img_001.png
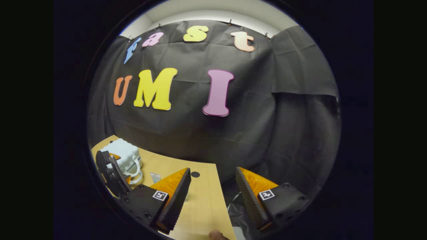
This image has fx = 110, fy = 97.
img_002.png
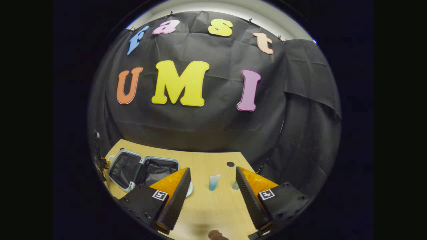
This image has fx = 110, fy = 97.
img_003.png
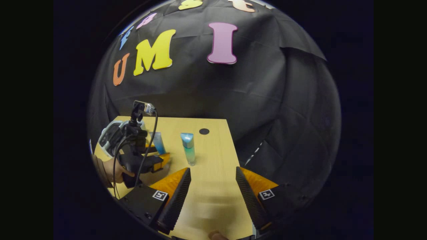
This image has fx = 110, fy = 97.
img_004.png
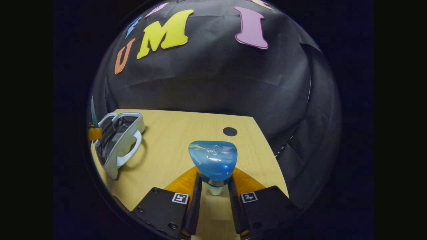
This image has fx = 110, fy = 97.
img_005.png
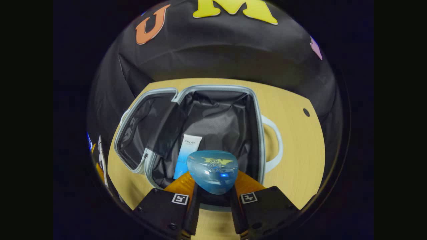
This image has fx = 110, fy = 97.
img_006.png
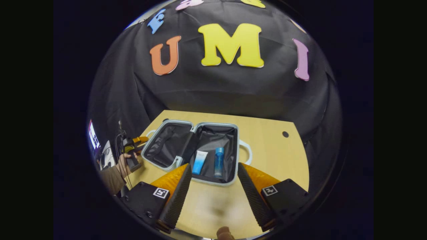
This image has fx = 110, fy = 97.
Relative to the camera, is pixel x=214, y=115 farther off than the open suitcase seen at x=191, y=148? Yes
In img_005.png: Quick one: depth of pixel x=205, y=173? 0.082 metres
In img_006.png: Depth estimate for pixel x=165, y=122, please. 0.592 metres
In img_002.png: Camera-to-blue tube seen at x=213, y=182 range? 0.389 metres
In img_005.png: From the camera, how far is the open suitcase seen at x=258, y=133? 0.223 metres
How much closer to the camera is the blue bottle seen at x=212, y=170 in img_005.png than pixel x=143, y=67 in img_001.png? 0.486 metres
